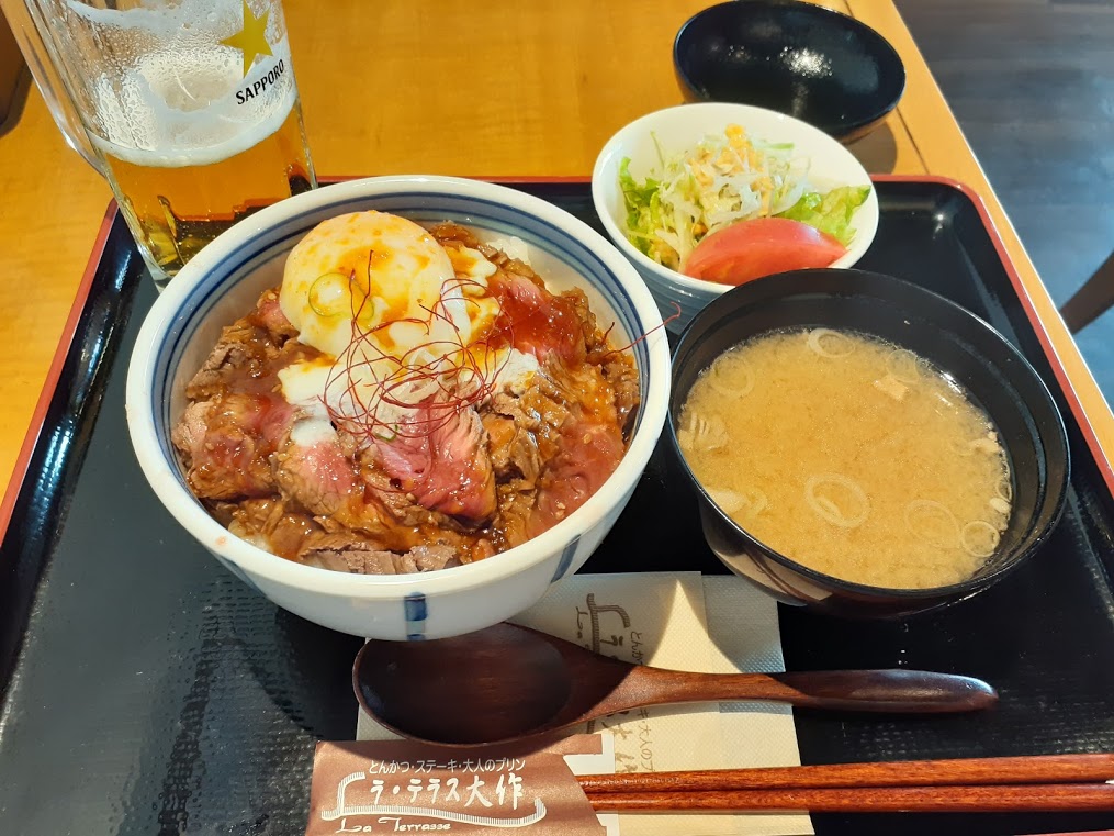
The distance between the lens and the wooden spoon is 30.9 cm.
Pixel (54, 680) appears at a camera distance of 31.1 cm.
Relative to the camera, pixel (904, 536) sits at a depth of 34.1 cm.
Seen from the camera, pixel (3, 699) lies at a depth of 30.6 cm.
The range from the camera to pixel (525, 218) is 33.6 cm.
